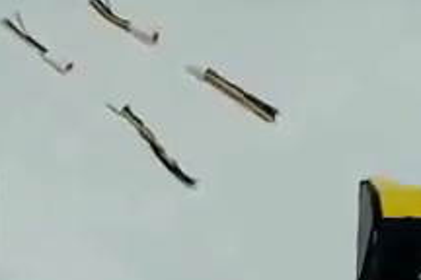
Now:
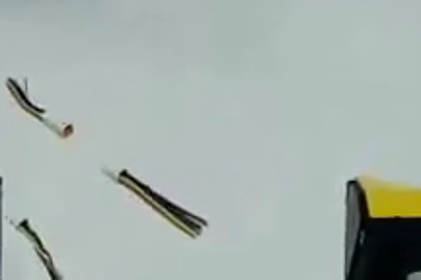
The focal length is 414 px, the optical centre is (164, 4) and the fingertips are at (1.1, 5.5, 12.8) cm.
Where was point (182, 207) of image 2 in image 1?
[258, 98]
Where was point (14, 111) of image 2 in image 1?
[100, 22]
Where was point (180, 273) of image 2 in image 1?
[260, 150]
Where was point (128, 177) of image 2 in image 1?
[212, 74]
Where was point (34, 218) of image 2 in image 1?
[134, 104]
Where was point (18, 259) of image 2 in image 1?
[120, 140]
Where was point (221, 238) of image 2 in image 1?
[291, 125]
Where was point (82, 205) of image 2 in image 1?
[174, 93]
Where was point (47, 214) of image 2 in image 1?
[146, 100]
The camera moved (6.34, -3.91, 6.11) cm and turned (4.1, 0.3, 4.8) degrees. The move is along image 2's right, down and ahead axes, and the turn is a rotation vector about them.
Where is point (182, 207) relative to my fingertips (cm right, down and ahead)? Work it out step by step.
In image 1: (258, 98)
Lens distortion: too large to triangulate
Depth by eye ≈ 23.6 cm
Right of the camera ≈ 1.1 cm
Down from the camera ≈ 12.7 cm
Offset = (right, down, depth) − fingertips = (1.1, 12.7, 23.6) − (1.1, 5.5, 12.8) = (0.0, 7.2, 10.8) cm
Between the fingers? no
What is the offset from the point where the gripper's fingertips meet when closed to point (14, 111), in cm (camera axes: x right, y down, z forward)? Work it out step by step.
In image 1: (100, 22)
Lens distortion: too large to triangulate
Depth by eye ≈ 31.2 cm
Right of the camera ≈ -12.2 cm
Down from the camera ≈ 8.7 cm
Offset = (right, down, depth) − fingertips = (-12.2, 8.7, 31.2) − (1.1, 5.5, 12.8) = (-13.3, 3.2, 18.4) cm
Between the fingers? no
